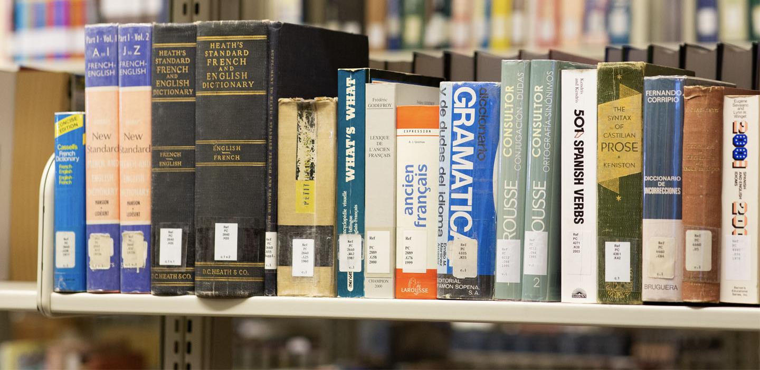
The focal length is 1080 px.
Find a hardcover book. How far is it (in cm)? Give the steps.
Pixel: (250, 137)
Endpoints: (209, 295), (279, 22)
Span in the image = √((279 − 209)² + (295 − 22)²) = 282 px
Real span ≈ 26.0 cm
Depth = focal length × real span ÷ span in the image = 1080 × 26.0 ÷ 282 = 99.6 cm
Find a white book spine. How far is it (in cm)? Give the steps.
Pixel: (578, 186)
Endpoints: (578, 69), (578, 302)
Span in the image = 302 − 69 = 233 px
Real span ≈ 20.3 cm
Depth = focal length × real span ÷ span in the image = 1080 × 20.3 ÷ 233 = 94.1 cm
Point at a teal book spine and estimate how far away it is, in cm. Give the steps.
Pixel: (511, 176)
Endpoints: (507, 297), (516, 60)
Span in the image = √((516 − 507)² + (297 − 60)²) = 237 px
Real span ≈ 21.0 cm
Depth = focal length × real span ÷ span in the image = 1080 × 21.0 ÷ 237 = 95.7 cm
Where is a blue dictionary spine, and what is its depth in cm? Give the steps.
Pixel: (103, 158)
Endpoints: (100, 26), (103, 290)
Span in the image = √((103 − 100)² + (290 − 26)²) = 264 px
Real span ≈ 25.3 cm
Depth = focal length × real span ÷ span in the image = 1080 × 25.3 ÷ 264 = 103.5 cm
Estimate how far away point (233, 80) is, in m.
1.001
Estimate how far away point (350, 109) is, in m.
0.990
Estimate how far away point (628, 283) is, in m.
0.933
